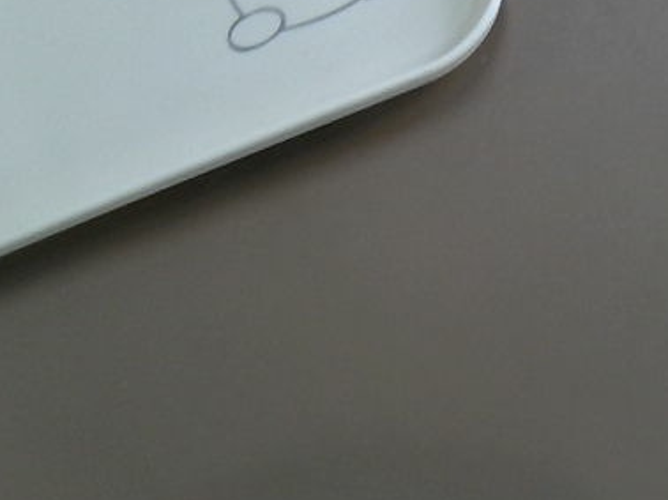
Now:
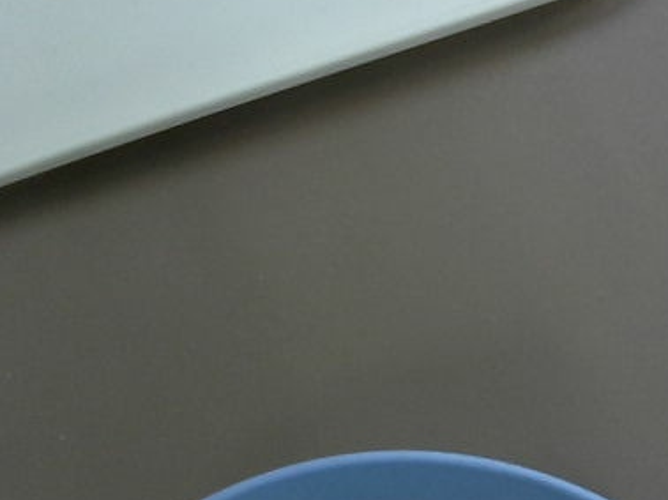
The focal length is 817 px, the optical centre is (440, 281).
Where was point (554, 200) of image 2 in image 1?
[397, 301]
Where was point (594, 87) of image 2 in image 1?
[434, 183]
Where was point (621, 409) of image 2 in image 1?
out of view
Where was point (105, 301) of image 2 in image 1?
out of view
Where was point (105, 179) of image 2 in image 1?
out of view
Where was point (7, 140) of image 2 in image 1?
out of view
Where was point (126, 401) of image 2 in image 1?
out of view
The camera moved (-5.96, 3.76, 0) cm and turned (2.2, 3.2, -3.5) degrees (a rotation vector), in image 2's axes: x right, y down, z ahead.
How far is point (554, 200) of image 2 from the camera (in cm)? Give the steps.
Same point in image 1: (397, 301)
Lens distortion: small
Without the rotation = (397, 301) rotated by (-2.2, -3.2, 3.5) degrees = (349, 329)
Shift in x = 349 - 554 = -205 px
Pixels from centre = 349 - 440 = -91 px
Depth = (focal length · move right - pixels from centre · move ahead) / shift = (817 · (-5.96) - (-91) · 0) / (-205) = (-4869.32 - 0) / (-205) = -4869.32 / (-205) = 23.8 cm
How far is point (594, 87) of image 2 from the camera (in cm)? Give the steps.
Same point in image 1: (434, 183)
Lens distortion: small
Without the rotation = (434, 183) rotated by (-2.2, -3.2, 3.5) degrees = (393, 213)
Shift in x = 393 - 594 = -201 px
Pixels from centre = 393 - 440 = -47 px
Depth = (focal length · move right - pixels from centre · move ahead) / shift = (817 · (-5.96) - (-47) · 0) / (-201) = (-4869.32 - 0) / (-201) = -4869.32 / (-201) = 24.2 cm
